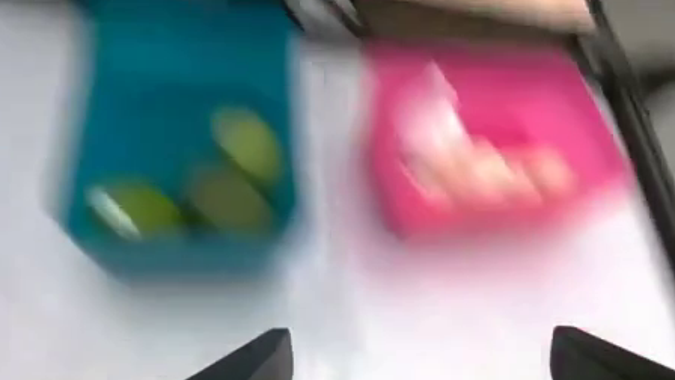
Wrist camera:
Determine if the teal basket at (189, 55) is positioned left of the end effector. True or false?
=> True
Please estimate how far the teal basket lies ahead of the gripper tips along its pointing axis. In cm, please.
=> ~28.4cm
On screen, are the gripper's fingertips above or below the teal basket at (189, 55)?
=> Below
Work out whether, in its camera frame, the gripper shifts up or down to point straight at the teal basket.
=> Up
